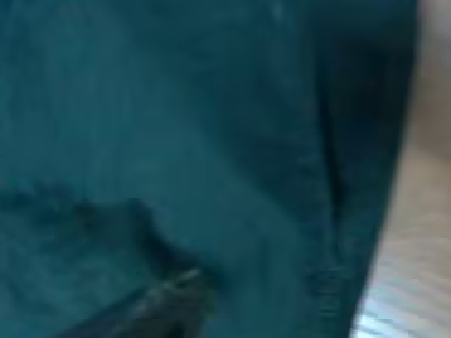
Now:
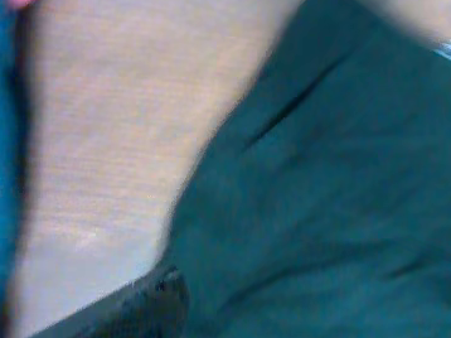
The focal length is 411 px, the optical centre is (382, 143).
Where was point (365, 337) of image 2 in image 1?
out of view
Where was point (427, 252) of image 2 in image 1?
out of view
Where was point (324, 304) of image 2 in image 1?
out of view
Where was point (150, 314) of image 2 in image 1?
on the gripper
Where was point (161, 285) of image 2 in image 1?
on the gripper
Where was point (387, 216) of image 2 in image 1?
out of view
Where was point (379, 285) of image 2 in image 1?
out of view
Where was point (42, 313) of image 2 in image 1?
out of view
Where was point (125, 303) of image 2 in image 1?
on the gripper
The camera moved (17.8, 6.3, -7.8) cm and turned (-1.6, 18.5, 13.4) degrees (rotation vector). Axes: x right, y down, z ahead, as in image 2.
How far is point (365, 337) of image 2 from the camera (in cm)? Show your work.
Match in image 1: out of view, so can't triangulate
Depth by eye ≈ 34.4 cm
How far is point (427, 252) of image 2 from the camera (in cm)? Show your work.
Match in image 1: out of view, so can't triangulate
Depth by eye ≈ 38.0 cm
